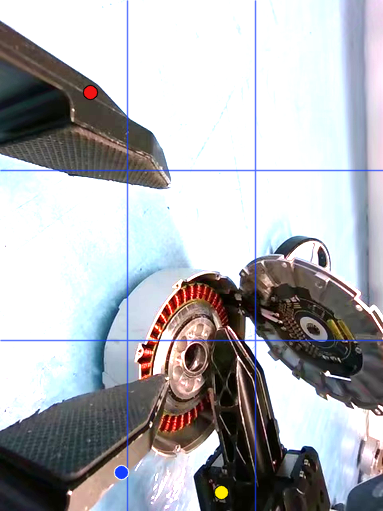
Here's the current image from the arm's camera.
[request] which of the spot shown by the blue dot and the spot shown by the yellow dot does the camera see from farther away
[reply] It's the spot shown by the yellow dot.
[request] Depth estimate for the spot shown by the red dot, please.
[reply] The depth is 6.4 cm.
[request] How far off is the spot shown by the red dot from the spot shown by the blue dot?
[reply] I get 8.1 cm.
